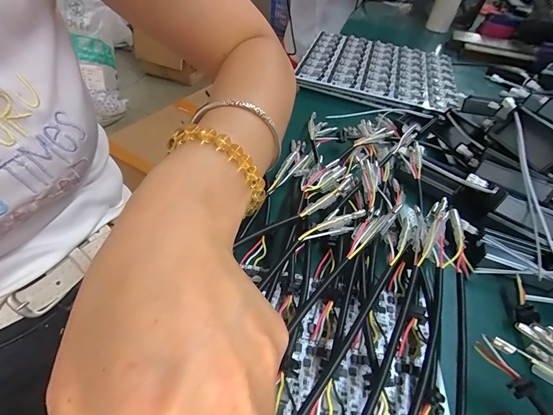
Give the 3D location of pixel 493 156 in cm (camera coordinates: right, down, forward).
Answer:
(17.6, -4.2, 25.2)

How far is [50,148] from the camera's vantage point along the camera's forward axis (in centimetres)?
20.7

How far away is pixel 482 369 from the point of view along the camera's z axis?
17.6cm

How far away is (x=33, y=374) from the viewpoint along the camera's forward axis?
0.268m

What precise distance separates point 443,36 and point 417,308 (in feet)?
2.005

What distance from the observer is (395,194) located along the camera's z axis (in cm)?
25.5

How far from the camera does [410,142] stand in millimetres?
302

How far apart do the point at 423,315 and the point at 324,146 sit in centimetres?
19.1

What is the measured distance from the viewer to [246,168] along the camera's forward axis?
16.9 centimetres

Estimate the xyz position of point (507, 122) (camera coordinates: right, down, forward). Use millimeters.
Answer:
(197, -72, 265)

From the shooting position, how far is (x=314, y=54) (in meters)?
0.438

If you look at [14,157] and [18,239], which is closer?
[14,157]

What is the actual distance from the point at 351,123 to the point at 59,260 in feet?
1.030

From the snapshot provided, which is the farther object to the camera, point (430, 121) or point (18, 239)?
point (430, 121)

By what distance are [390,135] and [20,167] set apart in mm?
302

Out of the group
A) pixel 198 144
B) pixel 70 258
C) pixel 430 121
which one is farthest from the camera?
pixel 430 121

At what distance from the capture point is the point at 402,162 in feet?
0.930

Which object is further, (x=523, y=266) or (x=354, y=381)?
(x=523, y=266)

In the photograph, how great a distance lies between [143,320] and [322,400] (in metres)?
0.105

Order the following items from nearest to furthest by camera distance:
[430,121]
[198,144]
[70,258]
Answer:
[198,144] < [70,258] < [430,121]

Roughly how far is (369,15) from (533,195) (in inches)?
26.60

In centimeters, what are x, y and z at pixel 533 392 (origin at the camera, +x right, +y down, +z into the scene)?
(12.0, 8.7, 14.5)

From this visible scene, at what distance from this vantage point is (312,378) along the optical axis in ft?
0.531
